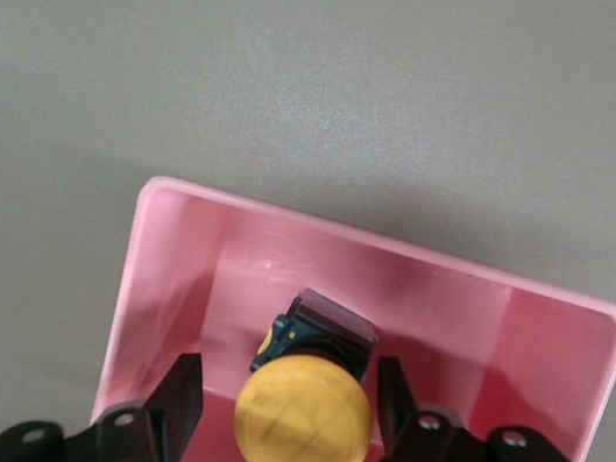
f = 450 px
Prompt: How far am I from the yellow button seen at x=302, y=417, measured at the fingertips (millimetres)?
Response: approx. 45 millimetres

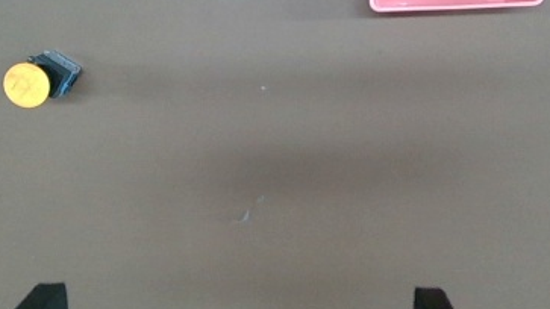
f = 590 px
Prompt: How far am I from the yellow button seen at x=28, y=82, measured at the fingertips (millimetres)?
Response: approx. 399 millimetres

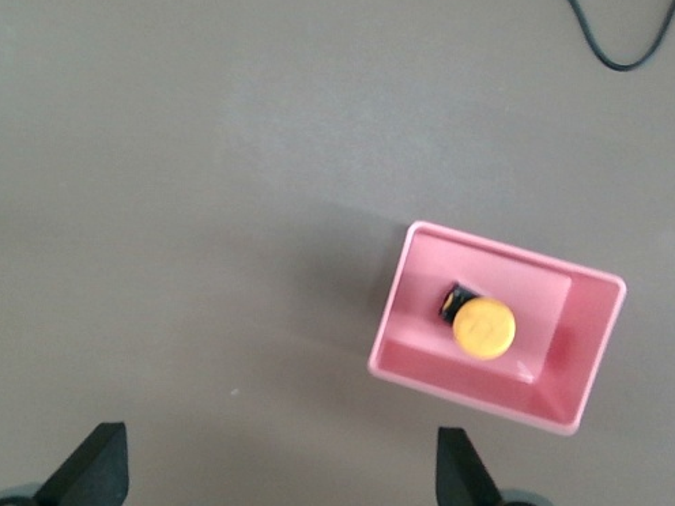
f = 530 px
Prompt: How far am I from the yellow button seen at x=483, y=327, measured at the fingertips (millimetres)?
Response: approx. 202 millimetres

